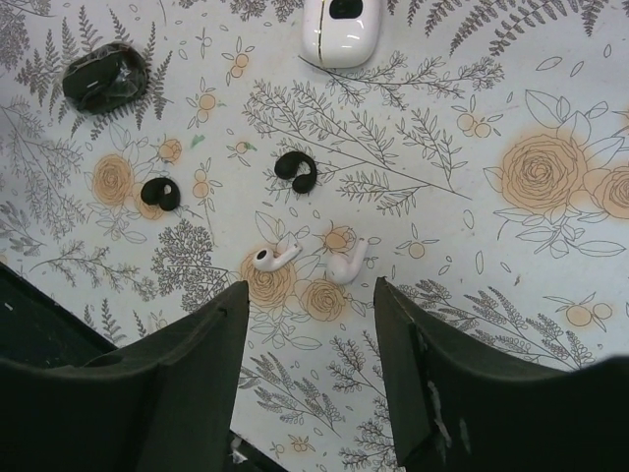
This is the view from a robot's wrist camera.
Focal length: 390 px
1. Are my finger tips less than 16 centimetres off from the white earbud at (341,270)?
yes
